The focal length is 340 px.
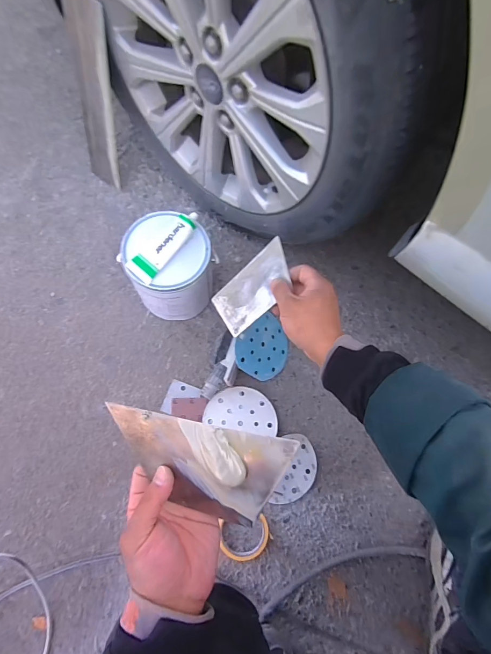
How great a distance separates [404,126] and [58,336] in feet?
2.312

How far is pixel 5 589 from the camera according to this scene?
1.863ft

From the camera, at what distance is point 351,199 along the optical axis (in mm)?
500

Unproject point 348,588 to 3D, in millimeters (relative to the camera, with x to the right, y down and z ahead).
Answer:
(187, 480, 597)

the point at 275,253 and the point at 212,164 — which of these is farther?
the point at 212,164

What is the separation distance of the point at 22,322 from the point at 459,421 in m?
0.794

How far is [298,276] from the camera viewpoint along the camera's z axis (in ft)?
1.504

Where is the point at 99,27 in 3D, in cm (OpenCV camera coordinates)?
(-23.7, -48.1, 56.5)

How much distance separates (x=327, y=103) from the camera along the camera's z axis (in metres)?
0.420

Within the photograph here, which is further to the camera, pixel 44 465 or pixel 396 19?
pixel 44 465

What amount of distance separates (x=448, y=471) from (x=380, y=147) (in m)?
0.364

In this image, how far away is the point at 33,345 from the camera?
0.703 metres

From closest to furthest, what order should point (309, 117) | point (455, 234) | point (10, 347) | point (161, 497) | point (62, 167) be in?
1. point (161, 497)
2. point (455, 234)
3. point (309, 117)
4. point (10, 347)
5. point (62, 167)

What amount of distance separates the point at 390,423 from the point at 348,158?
0.330 metres

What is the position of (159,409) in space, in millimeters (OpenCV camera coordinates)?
(-175, 169, 670)

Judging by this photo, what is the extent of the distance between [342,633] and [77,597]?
0.474m

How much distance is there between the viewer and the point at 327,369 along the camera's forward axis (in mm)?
399

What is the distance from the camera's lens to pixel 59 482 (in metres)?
0.622

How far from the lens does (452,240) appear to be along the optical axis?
42.2 centimetres

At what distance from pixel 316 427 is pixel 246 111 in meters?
0.570

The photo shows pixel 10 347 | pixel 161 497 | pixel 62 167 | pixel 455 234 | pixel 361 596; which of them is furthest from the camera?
pixel 62 167

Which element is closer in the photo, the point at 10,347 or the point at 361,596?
the point at 361,596

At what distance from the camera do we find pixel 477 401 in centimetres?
31.3
